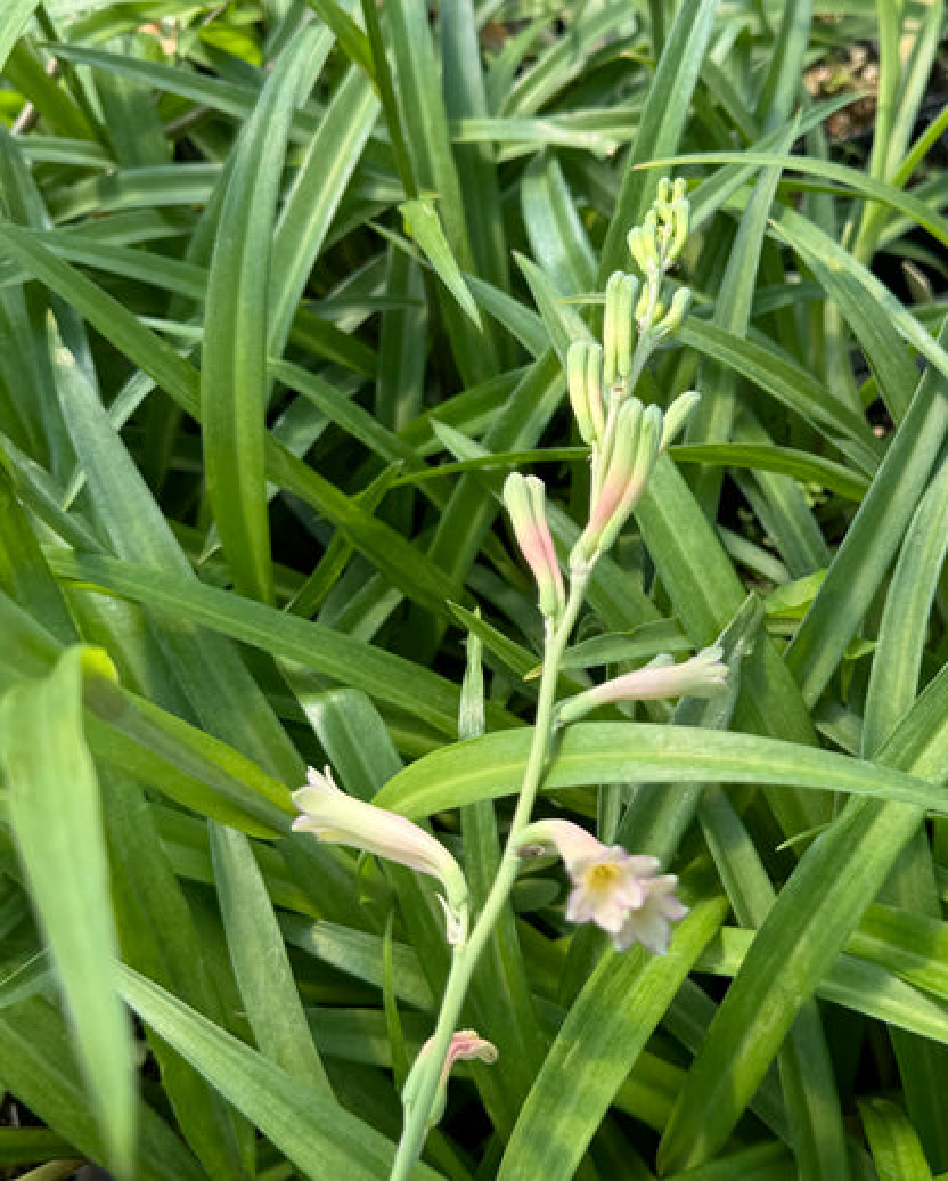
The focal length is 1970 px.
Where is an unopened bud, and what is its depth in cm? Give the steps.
Pixel: (652, 685)
Opposite edges: (557, 710), (725, 666)
Size in pixels = √((725 - 557)² + (710 - 666)²) = 174 px
True size ≈ 3.3 cm
Distance = focal length × true size / size in pixels = 1970 × 3.3 / 174 = 37.4 cm
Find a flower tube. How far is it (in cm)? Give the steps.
Pixel: (381, 840)
Opposite edges: (301, 787), (466, 897)
Size in pixels = √((466 - 301)² + (897 - 787)²) = 198 px
True size ≈ 3.7 cm
Distance = focal length × true size / size in pixels = 1970 × 3.7 / 198 = 36.8 cm
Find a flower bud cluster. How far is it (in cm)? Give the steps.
Pixel: (618, 375)
Opposite edges: (586, 566), (664, 183)
Size in pixels = √((664 - 586)² + (566 - 183)²) = 391 px
True size ≈ 7.5 cm
Distance = focal length × true size / size in pixels = 1970 × 7.5 / 391 = 37.8 cm
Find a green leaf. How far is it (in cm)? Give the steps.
Pixel: (247, 329)
Opposite edges: (238, 589), (301, 33)
Size in pixels = √((301 - 238)² + (589 - 33)²) = 560 px
True size ≈ 15.2 cm
Distance = focal length × true size / size in pixels = 1970 × 15.2 / 560 = 53.5 cm
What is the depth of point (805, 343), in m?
0.70
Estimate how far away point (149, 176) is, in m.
0.69
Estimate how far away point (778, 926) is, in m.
0.44
